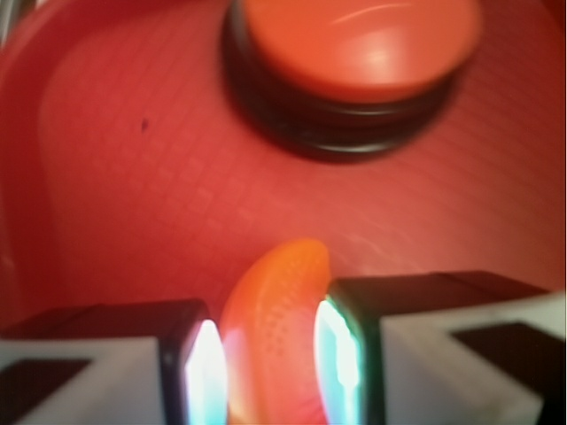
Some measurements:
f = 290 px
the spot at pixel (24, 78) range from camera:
104 mm
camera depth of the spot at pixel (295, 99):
84 mm
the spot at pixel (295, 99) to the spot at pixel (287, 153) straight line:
25 mm
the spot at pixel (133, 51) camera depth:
114 mm
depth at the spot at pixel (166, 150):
108 mm
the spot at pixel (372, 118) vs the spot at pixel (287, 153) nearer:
the spot at pixel (372, 118)
